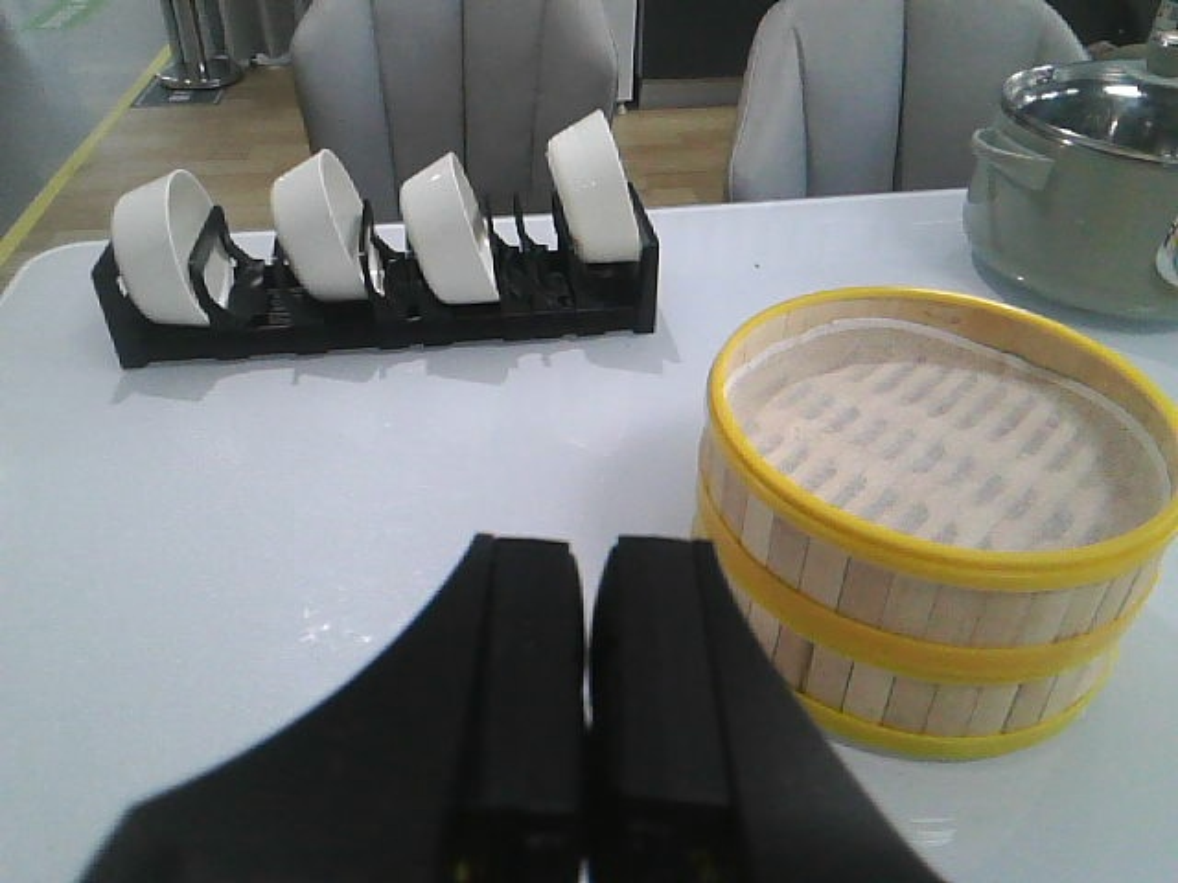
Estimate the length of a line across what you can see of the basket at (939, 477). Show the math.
Physical size ≈ 24.6 cm
Edge pixels: (902, 753), (964, 297)
Size in pixels = √((964 − 902)² + (753 − 297)²) = 460 px
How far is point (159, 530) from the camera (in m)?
0.530
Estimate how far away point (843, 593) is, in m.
0.380
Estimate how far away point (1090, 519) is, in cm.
41.0
